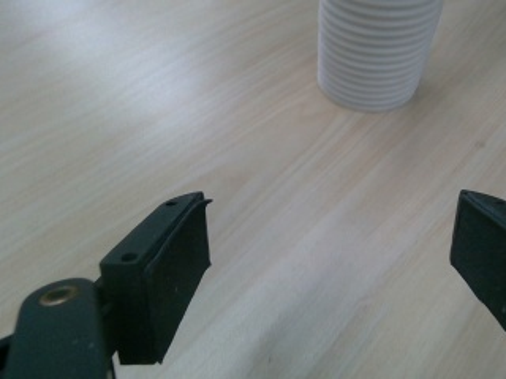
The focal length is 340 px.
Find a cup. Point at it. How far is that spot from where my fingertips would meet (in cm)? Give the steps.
Where the fingertips would meet: pixel (326, 212), depth ≈ 11.4 cm
Cup: pixel (375, 32), depth ≈ 19.0 cm
Forward = object depth - fingertip depth = 19.0 - 11.4 = 7.6 cm
Right of the fingertips ≈ 3.4 cm
Down from the fingertips ≈ -9.5 cm
Distance = √(forward² + right² + down²) = √(7.6² + 3.4² + (-9.5)²) = 12.6 cm
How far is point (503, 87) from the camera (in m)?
0.25
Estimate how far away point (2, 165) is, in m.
0.21
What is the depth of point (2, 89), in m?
0.25
